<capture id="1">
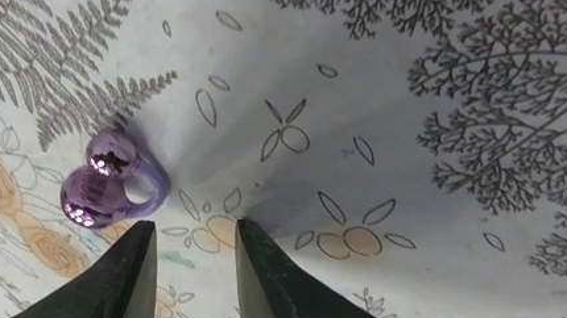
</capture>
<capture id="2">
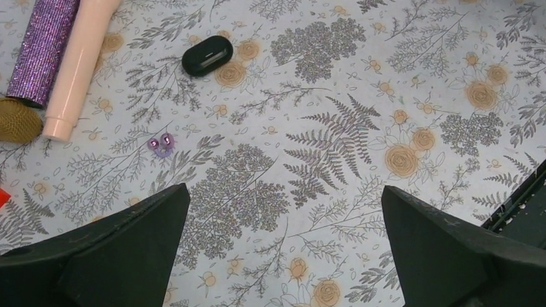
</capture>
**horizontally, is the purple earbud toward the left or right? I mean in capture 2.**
left

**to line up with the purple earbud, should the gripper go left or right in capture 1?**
left

